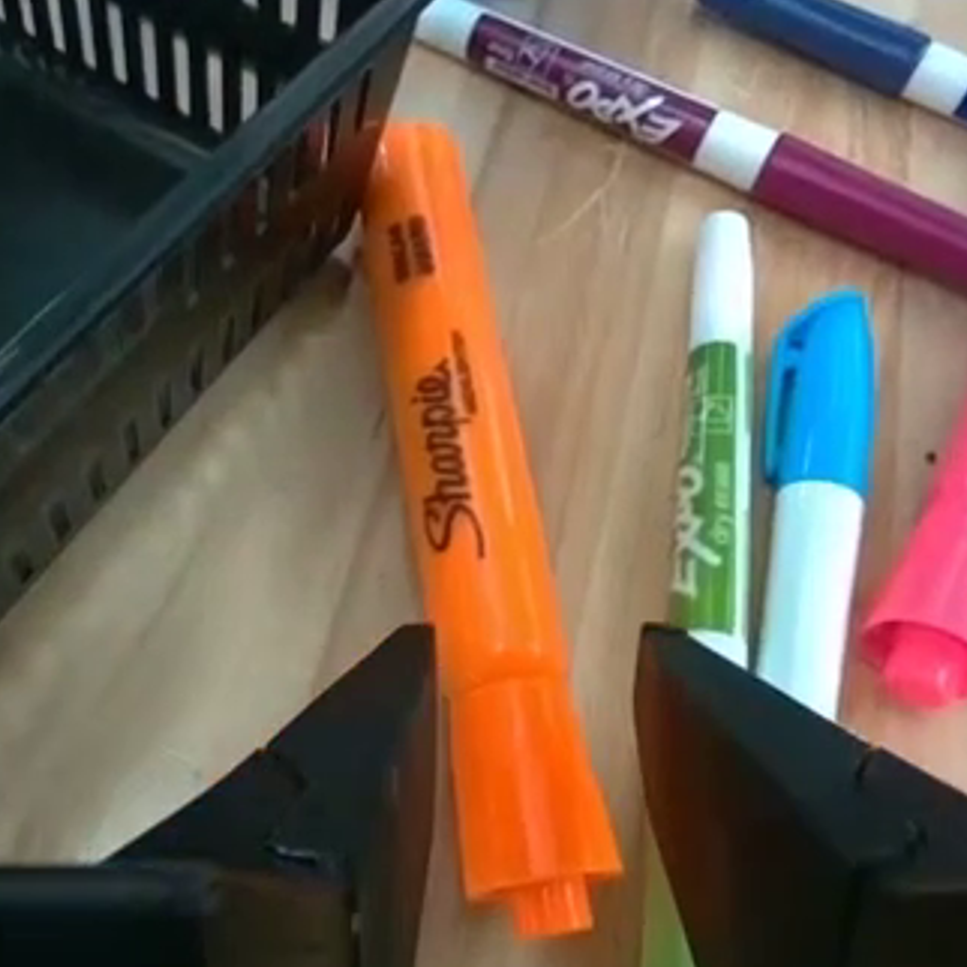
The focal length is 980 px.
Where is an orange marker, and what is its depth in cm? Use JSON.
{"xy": [539, 836], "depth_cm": 11.1}
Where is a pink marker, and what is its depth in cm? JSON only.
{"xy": [938, 641], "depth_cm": 13.0}
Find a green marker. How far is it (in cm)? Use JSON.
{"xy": [719, 478], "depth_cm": 14.1}
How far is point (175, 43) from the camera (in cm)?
15.7
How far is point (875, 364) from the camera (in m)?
0.164
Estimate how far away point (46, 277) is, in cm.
15.9
